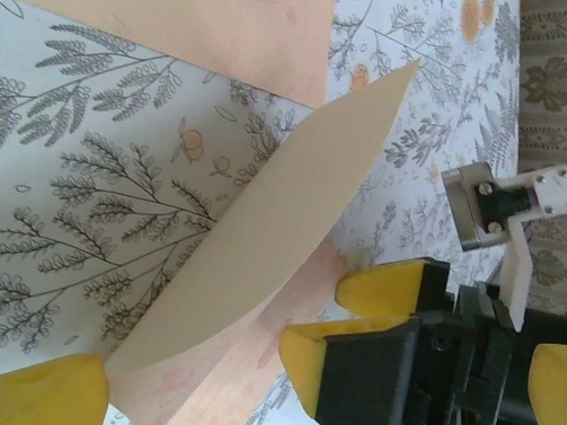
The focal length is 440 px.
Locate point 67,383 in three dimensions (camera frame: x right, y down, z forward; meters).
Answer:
(-0.040, 0.032, 0.084)

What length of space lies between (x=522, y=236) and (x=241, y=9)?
0.16 m

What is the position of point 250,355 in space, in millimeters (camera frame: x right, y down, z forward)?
(-18, 79, 243)

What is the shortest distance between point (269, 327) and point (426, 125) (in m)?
0.21

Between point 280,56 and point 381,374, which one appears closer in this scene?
point 381,374

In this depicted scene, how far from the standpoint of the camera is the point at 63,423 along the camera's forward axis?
0.08m

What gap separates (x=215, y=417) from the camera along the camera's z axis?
23.3 cm

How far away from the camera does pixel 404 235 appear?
350mm

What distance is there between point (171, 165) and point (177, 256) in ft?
0.13

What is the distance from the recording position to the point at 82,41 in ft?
0.51

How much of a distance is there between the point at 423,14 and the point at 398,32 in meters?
0.04

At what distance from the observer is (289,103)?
0.23 m

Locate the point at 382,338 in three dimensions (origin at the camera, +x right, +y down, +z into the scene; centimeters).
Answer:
(3.8, 4.8, 16.7)

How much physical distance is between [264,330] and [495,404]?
0.12 meters

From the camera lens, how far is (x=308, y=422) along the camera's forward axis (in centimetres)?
29.5

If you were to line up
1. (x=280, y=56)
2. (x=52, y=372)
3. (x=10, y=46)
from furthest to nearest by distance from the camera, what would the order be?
(x=280, y=56) > (x=10, y=46) > (x=52, y=372)

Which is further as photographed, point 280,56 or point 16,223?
point 280,56

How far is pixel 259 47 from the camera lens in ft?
0.69

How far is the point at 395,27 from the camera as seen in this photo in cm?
29.3

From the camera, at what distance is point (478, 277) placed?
50.0cm

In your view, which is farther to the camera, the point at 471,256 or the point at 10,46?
the point at 471,256

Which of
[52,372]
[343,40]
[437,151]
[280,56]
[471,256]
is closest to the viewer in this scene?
[52,372]

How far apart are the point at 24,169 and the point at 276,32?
13.1cm
